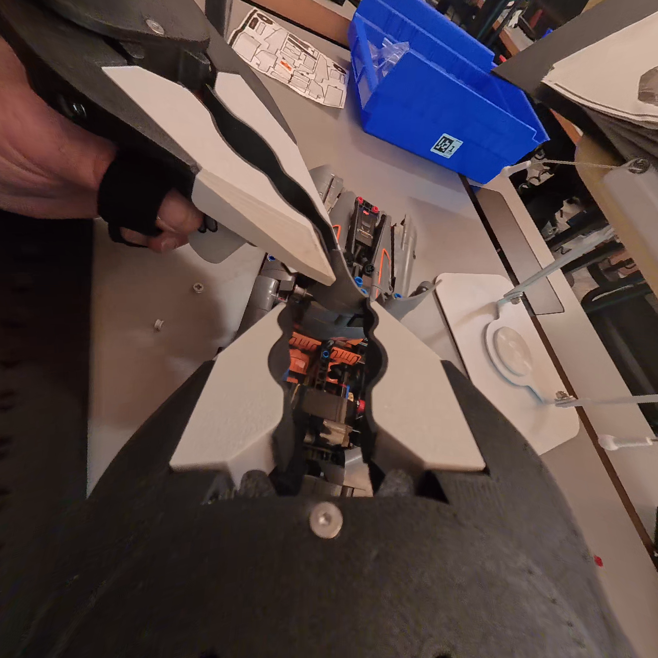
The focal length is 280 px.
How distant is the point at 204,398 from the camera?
0.255ft

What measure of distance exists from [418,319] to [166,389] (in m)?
0.247

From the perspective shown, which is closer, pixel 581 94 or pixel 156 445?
pixel 156 445

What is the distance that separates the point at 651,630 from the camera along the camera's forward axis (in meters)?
0.274

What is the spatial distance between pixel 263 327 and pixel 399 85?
40.7cm

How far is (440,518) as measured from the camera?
5.0cm

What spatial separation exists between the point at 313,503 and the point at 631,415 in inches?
23.50

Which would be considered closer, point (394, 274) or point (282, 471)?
point (282, 471)

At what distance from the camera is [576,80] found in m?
0.240

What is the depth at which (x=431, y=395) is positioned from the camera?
80 millimetres

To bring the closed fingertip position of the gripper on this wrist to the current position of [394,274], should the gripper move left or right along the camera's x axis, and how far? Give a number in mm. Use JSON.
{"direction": "right", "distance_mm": 53}

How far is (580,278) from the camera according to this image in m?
2.220

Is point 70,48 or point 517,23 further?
point 517,23

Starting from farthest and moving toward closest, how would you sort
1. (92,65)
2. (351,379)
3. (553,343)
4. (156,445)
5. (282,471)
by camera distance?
(553,343), (351,379), (282,471), (92,65), (156,445)

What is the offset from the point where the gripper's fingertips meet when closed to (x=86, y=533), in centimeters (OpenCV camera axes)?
(-4.5, 5.2, -10.2)

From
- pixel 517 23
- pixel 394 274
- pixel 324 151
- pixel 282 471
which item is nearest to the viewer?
pixel 282 471

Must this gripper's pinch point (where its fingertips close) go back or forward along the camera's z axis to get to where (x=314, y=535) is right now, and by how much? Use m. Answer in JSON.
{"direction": "back", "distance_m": 0.105}

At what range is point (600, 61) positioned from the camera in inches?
9.46

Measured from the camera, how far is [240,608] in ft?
0.131

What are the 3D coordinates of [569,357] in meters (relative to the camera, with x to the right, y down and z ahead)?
(0.354, 0.043, 0.408)

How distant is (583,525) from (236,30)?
2.336 ft

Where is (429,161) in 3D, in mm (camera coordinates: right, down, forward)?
(167, -280, 460)

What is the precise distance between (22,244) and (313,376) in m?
0.191

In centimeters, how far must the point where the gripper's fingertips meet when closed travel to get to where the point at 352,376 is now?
7.2

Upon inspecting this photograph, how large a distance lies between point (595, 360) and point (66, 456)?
63.1 cm

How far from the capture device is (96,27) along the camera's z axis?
90 mm

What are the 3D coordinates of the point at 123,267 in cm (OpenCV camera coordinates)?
(-14.8, -4.5, 19.9)
